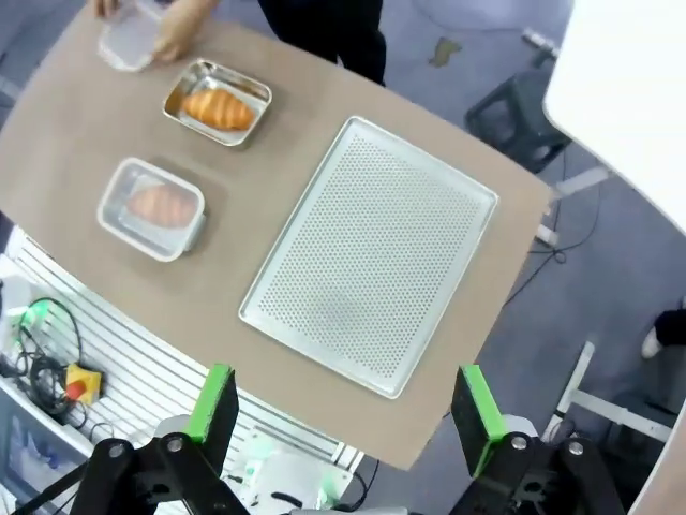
Of the perforated metal tray at (356, 283) and the croissant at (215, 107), the smaller one in real life is the croissant.
compared to the perforated metal tray at (356, 283), the croissant is more to the left in this shot.
The side of the image the perforated metal tray at (356, 283) must move toward to reach the bread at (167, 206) is the left.
The vertical direction in the picture that takes the perforated metal tray at (356, 283) to the metal tin at (204, 74) is up.
The vertical direction in the picture that takes the bread to the croissant is up.
Carrying the perforated metal tray at (356, 283) to the metal tin at (204, 74) means a horizontal move to the left in the frame.
